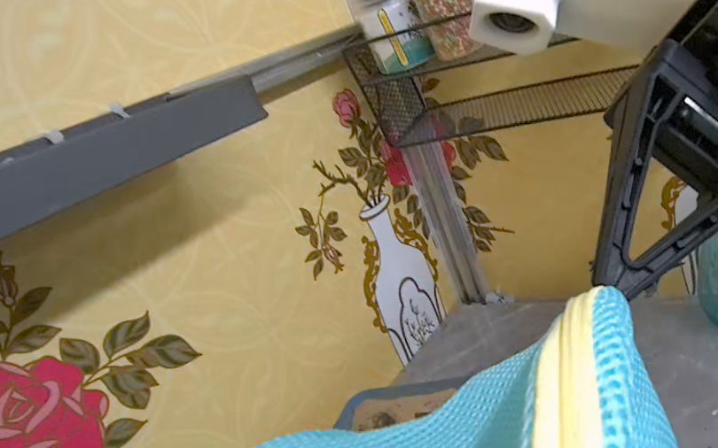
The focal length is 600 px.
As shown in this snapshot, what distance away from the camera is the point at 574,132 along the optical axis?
76.3 centimetres

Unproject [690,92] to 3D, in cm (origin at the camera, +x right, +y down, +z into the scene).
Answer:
(11.8, -4.6, 19.4)

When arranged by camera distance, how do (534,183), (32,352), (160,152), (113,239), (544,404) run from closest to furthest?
(544,404), (160,152), (32,352), (113,239), (534,183)

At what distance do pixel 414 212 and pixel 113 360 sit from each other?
448mm

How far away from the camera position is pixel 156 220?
26.26 inches

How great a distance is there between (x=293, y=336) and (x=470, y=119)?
360mm

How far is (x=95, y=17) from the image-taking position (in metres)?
0.652

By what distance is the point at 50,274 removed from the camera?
23.72 inches

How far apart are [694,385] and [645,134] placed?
1.509 ft

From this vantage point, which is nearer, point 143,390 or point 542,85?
point 143,390

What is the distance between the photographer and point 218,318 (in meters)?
0.699

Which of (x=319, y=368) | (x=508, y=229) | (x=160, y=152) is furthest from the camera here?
(x=508, y=229)

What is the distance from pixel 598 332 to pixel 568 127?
709mm

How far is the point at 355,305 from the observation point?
831 millimetres

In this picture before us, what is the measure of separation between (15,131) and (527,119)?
513mm

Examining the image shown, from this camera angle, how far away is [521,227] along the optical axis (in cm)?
88.5

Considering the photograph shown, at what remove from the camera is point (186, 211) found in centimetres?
68.9

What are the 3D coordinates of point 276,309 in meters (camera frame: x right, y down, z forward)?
(-0.084, 0.094, 0.749)

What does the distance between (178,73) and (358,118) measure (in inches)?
9.73

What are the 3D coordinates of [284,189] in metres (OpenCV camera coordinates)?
(-0.075, -0.037, 0.774)

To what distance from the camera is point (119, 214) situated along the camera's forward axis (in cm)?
64.5

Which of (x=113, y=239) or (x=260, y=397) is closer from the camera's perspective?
(x=113, y=239)
